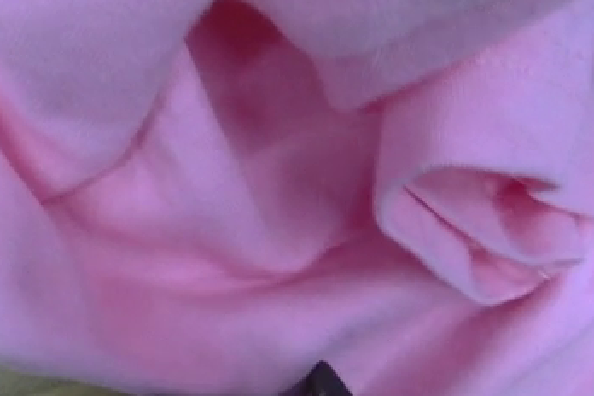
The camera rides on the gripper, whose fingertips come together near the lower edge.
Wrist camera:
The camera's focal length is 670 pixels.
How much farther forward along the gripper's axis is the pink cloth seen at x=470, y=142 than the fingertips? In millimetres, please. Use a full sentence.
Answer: Depth-wise, along the approach, the pink cloth seen at x=470, y=142 lies in front of the fingers by 12 mm.
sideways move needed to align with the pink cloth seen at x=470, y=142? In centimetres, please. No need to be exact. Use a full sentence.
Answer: The TCP must translate sideways to align with the pink cloth seen at x=470, y=142, by 4 cm to the right.
